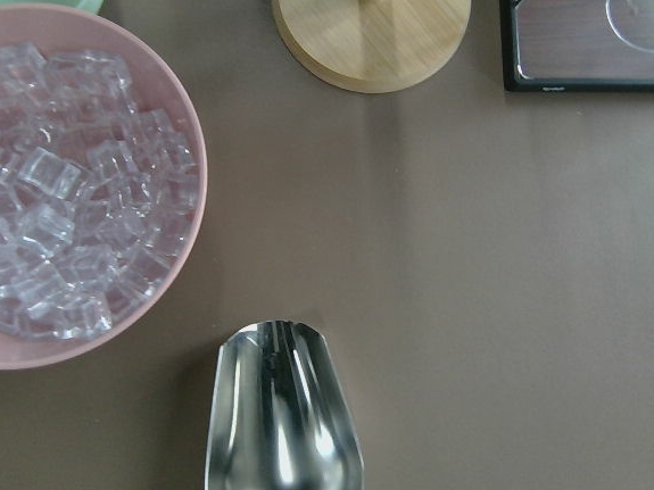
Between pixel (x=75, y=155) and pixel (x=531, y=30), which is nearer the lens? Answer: pixel (x=75, y=155)
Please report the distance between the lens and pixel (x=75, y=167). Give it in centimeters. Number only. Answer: 33.0
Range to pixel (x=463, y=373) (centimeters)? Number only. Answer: 37.8
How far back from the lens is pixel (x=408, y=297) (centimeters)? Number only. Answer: 38.1
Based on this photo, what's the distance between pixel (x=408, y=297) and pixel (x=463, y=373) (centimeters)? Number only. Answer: 6.6
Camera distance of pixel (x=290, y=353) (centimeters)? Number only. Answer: 35.5
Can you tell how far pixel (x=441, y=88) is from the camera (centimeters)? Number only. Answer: 39.7
